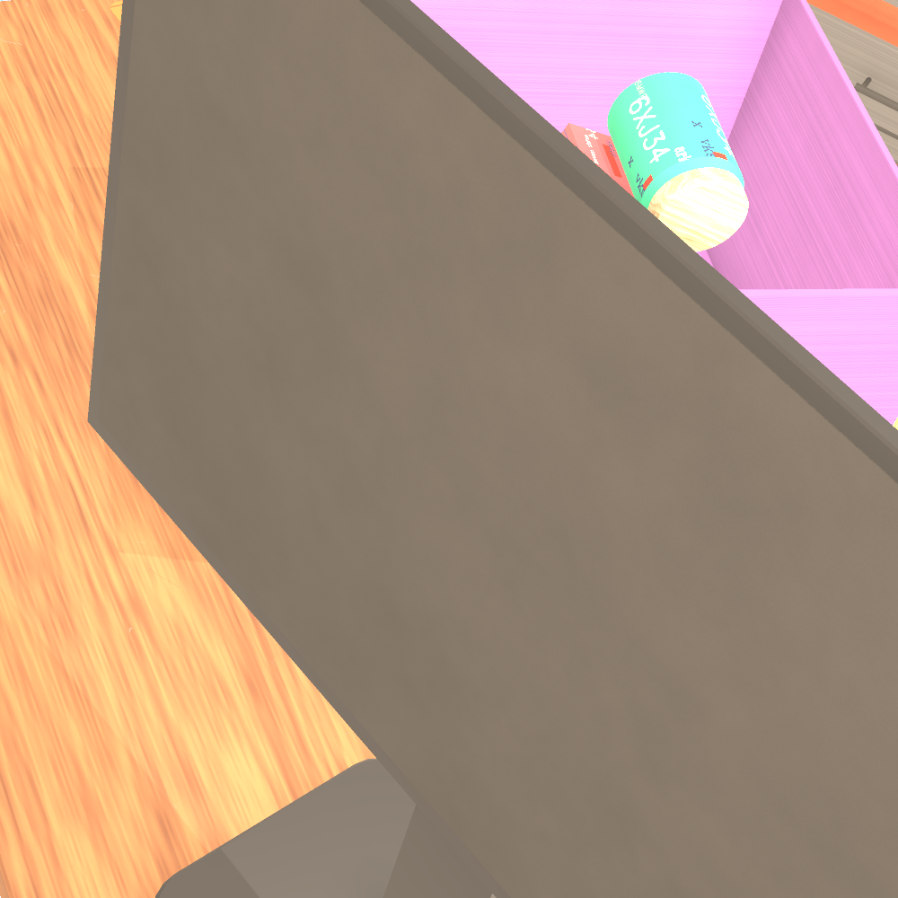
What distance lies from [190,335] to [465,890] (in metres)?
0.284

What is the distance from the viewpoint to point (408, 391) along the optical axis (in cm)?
71.9

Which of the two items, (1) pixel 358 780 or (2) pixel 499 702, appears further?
(1) pixel 358 780

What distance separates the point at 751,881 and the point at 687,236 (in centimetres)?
57.6

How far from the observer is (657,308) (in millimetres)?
591

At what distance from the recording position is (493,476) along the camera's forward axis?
2.286ft

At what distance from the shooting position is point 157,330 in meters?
0.858

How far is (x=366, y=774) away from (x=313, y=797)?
0.034m

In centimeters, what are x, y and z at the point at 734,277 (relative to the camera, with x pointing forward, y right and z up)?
(133.8, 20.4, 12.3)

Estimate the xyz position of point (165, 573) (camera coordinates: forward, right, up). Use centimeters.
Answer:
(109.2, -16.6, -7.3)

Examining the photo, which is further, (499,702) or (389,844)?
(389,844)

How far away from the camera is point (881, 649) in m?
0.573

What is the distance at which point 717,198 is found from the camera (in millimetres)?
1148

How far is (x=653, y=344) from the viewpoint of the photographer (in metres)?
0.599

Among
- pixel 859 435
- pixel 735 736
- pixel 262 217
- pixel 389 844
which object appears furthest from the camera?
pixel 389 844

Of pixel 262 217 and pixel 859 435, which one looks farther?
pixel 262 217

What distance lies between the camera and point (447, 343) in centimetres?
68.6

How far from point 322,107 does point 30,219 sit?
0.625m

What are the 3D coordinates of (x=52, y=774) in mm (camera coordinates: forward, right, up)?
(990, -210, -173)

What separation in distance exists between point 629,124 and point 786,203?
14.0 centimetres

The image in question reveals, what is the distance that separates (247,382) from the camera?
2.667 ft

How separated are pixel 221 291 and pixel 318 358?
6.7cm

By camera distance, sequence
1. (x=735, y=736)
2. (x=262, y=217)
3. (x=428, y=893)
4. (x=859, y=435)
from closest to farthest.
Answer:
(x=859, y=435) < (x=735, y=736) < (x=262, y=217) < (x=428, y=893)
